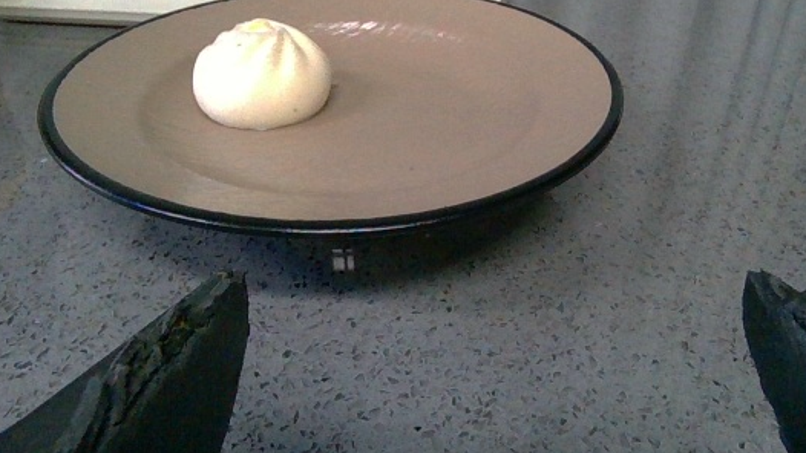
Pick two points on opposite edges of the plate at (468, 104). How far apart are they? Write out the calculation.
Physical size ~ 20.2 cm
Edges: (40, 111), (621, 111)
Apparent size = 621 - 40 = 581 px
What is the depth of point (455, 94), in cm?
28.9
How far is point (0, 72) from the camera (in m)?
0.36
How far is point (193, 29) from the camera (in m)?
0.30
